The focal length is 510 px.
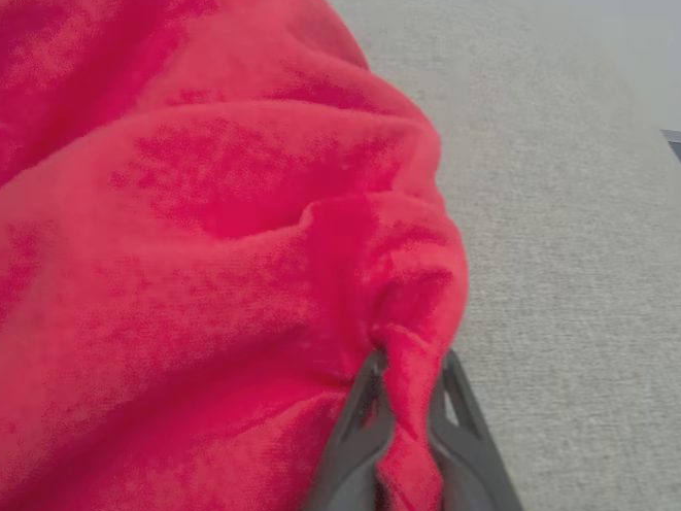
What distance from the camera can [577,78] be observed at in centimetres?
23.8

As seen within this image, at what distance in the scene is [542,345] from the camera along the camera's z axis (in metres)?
0.133

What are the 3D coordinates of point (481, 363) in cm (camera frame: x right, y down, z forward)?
(3.6, 2.8, 12.7)

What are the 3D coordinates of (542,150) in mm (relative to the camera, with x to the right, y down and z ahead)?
(78, -40, 191)

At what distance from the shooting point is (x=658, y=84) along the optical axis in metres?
0.659

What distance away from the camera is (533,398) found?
0.122 m

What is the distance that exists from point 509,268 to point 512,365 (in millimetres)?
33

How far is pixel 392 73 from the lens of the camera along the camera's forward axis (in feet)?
0.681

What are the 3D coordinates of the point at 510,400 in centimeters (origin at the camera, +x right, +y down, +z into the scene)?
(4.2, 3.6, 12.1)

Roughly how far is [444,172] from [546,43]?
14.1 centimetres

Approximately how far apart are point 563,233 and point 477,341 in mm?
58

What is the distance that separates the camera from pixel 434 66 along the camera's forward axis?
218mm

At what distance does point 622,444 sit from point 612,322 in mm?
37

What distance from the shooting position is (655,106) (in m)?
0.684

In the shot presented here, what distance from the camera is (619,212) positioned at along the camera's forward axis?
174mm

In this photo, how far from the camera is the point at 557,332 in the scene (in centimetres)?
13.6
